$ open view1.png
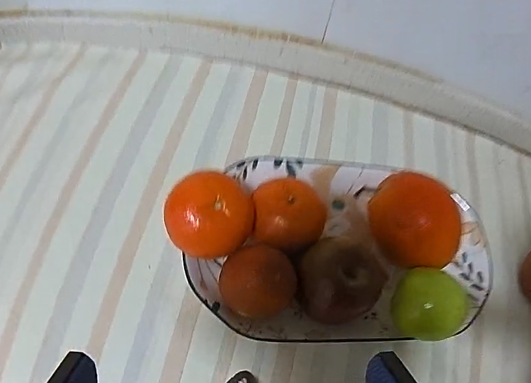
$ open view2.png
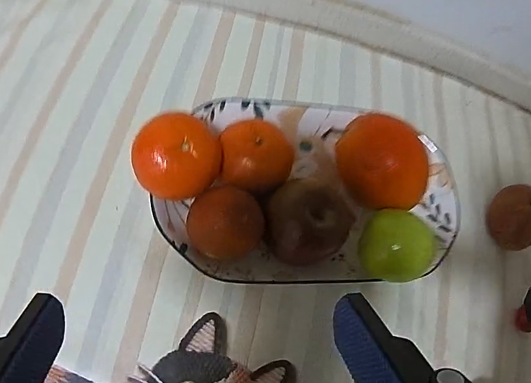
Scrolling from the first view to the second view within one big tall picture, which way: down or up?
Down
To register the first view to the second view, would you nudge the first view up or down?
Up
